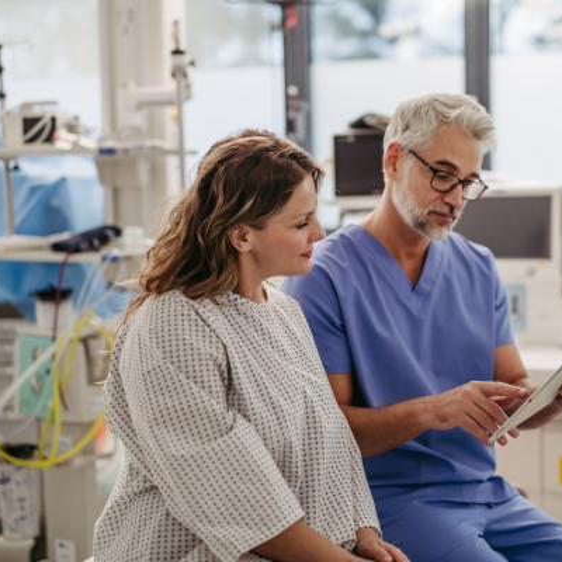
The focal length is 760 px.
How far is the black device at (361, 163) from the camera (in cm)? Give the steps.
Endpoints: (358, 131), (358, 195)
True span: about 21.8 cm
Apparent span = 195 - 131 = 64 px
Distance = focal length * true span / apparent span = 760 * 21.8 / 64 = 258.9 cm
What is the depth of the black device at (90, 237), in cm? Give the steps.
Endpoints: (54, 250), (120, 228)
True span: about 21.3 cm
Apparent span = sqrt((120 - 54)^2 + (250 - 228)^2) = 70 px
Distance = focal length * true span / apparent span = 760 * 21.3 / 70 = 231.3 cm
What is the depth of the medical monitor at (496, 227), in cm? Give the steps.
Endpoints: (453, 229), (550, 230)
True span: about 31.6 cm
Apparent span = sqrt((550 - 453)^2 + (230 - 229)^2) = 97 px
Distance = focal length * true span / apparent span = 760 * 31.6 / 97 = 247.6 cm
